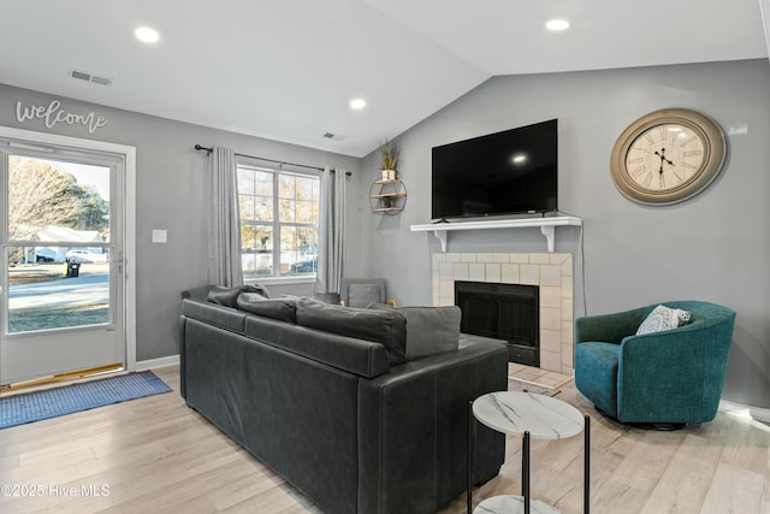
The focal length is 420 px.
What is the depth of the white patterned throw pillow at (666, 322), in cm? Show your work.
Opposite edges: (639, 325), (691, 316)
True span: about 36.5 cm
Span in the image = sqrt((691 - 639)^2 + (325 - 316)^2) = 53 px
Depth = focal length * true span / span in the image = 420 * 36.5 / 53 = 289.2 cm
